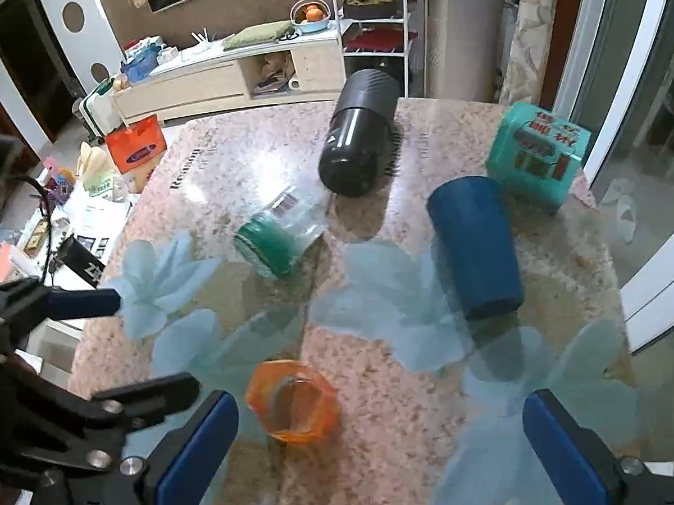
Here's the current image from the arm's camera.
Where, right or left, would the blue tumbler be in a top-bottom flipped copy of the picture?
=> right
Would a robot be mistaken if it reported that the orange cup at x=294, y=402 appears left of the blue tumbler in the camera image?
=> no
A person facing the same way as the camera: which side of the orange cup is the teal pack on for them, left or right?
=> right
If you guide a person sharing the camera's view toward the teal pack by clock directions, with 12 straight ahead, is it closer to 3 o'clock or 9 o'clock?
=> 3 o'clock
